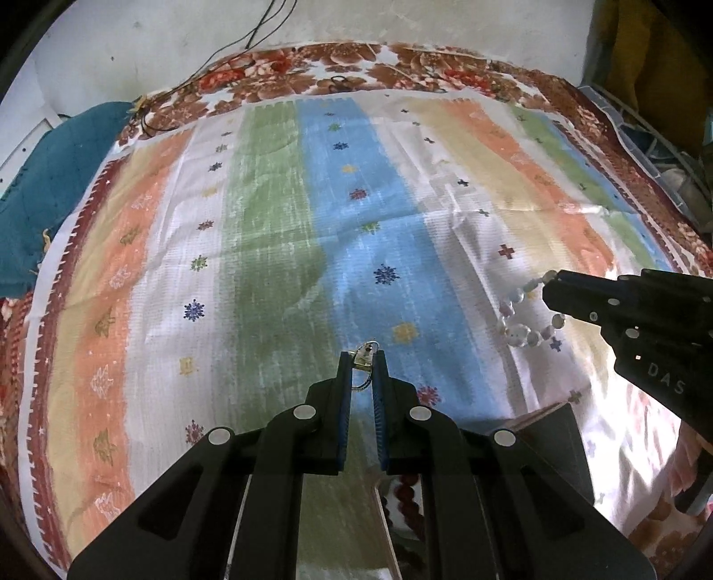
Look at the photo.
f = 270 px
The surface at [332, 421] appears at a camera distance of 7.7 cm.
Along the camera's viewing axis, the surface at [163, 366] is 19.2 cm out.
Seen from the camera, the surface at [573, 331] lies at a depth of 22.5 cm.
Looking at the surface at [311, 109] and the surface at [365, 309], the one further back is the surface at [311, 109].
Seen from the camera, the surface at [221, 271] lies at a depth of 25.0 cm.
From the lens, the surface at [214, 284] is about 24.2 cm away.
